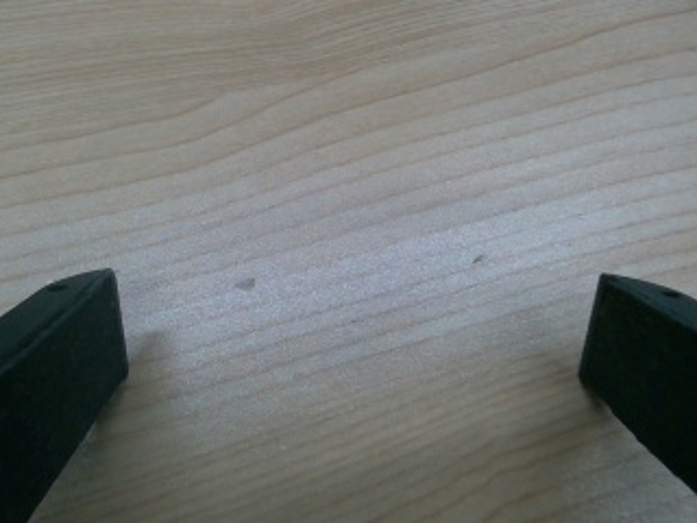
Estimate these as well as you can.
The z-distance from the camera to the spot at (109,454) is 0.09 metres.
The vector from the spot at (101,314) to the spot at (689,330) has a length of 0.10 metres.
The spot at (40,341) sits 0.07 metres from the camera.
